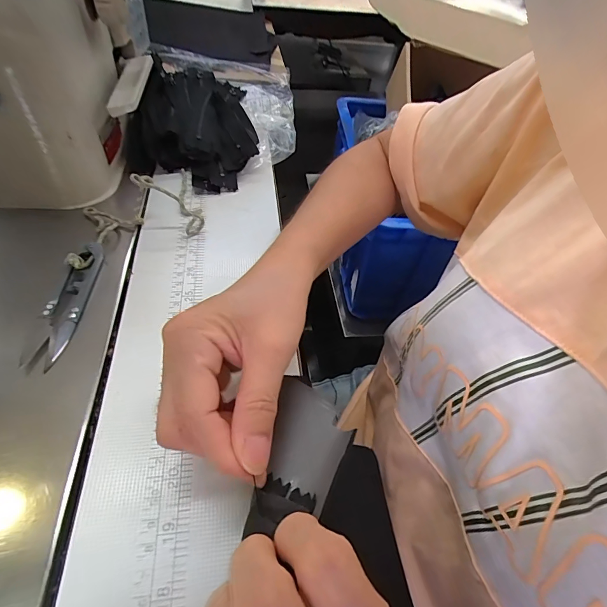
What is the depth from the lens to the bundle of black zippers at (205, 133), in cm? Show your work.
Opposite edges: (198, 68), (199, 189)
Real size parallel to the image plane ≈ 13.4 cm
Size in pixels = √((199 - 198)² + (189 - 68)²) = 121 px
Focal length ≈ 370 px
Depth = focal length × real size / size in pixels = 370 × 13.4 / 121 = 41.0 cm
